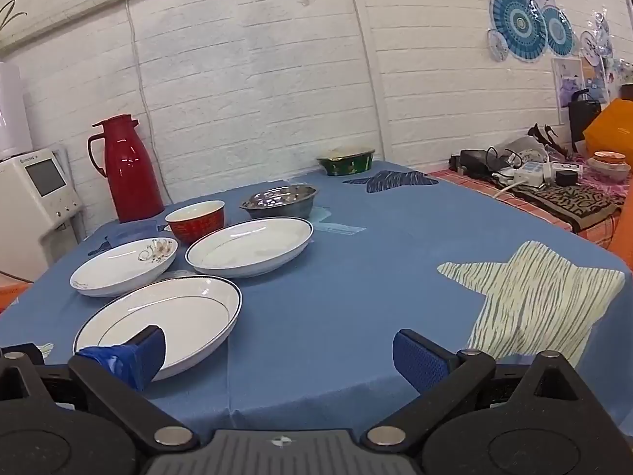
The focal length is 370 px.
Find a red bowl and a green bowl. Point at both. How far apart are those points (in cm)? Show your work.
Red bowl: at (196, 219), depth ≈ 57.8 cm
Green bowl: at (345, 160), depth ≈ 91.5 cm
Offset in the image plane ≈ 34.7 cm
Depth offset = 91.5 - 57.8 = 33.7 cm
Straight-line distance = √(offset in the image plane² + depth offset²) = √(34.7² + 33.7²) = 48.4 cm
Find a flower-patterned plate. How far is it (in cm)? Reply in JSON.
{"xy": [123, 265], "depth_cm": 56.3}
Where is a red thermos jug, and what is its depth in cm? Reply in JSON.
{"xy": [131, 168], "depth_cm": 91.0}
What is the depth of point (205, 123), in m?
1.001
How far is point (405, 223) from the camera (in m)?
0.516
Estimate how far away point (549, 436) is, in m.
0.046
